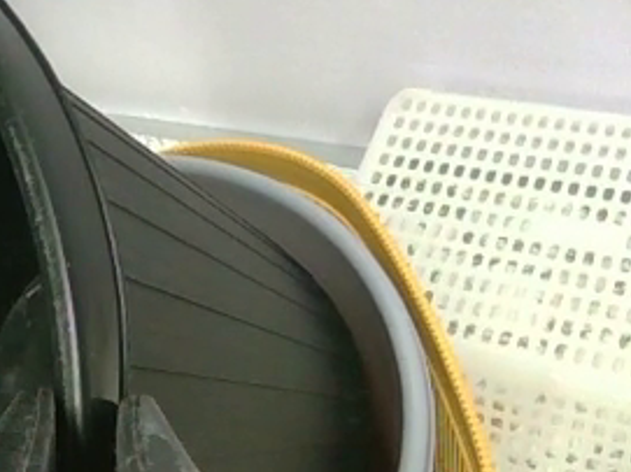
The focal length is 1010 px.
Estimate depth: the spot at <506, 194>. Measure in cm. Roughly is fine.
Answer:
65 centimeters
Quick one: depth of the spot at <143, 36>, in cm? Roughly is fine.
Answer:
80 centimeters
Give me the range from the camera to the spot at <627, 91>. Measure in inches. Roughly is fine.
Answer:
28 inches
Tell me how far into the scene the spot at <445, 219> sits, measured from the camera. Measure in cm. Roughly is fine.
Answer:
64 centimeters
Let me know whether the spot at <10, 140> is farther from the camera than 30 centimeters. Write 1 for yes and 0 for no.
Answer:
0
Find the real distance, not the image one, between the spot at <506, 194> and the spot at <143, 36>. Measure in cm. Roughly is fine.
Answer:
32 centimeters
